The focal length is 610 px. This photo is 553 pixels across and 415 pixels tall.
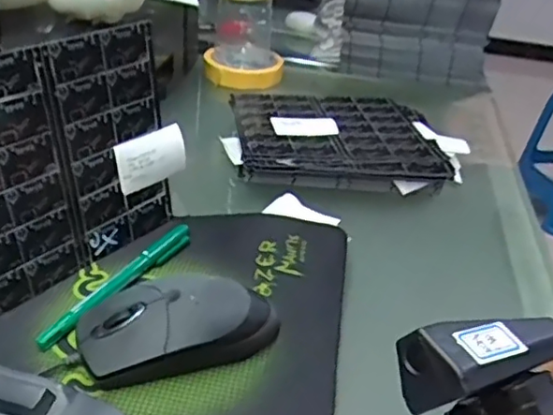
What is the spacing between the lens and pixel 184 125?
0.725 m

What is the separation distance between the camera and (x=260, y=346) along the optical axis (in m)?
0.345

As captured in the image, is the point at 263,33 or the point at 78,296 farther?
the point at 263,33

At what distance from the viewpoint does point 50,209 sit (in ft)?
1.174

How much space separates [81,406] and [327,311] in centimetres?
16.0

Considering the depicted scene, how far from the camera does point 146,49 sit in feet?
1.280

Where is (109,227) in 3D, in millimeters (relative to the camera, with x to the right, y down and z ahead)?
(-113, 13, 403)

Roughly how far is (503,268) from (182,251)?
265 millimetres

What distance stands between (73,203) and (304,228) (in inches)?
6.26

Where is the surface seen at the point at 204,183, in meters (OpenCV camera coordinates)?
(-0.088, -0.029, 0.737)

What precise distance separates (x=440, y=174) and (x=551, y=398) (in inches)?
11.66

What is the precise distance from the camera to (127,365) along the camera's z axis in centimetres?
30.1

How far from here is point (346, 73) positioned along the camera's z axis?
77.8 cm

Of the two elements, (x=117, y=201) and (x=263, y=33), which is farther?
(x=263, y=33)

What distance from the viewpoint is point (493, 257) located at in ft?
1.670

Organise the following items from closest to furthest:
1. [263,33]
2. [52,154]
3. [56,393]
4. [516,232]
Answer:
[56,393]
[52,154]
[516,232]
[263,33]

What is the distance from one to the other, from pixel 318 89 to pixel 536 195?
1.751 metres

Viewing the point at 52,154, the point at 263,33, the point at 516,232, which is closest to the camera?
the point at 52,154

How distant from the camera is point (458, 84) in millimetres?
774

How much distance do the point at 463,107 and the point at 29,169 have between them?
21.31 inches

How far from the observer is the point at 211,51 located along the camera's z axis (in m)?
0.721

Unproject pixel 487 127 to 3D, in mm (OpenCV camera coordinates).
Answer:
(224, -84, 664)

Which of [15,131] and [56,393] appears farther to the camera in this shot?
[15,131]
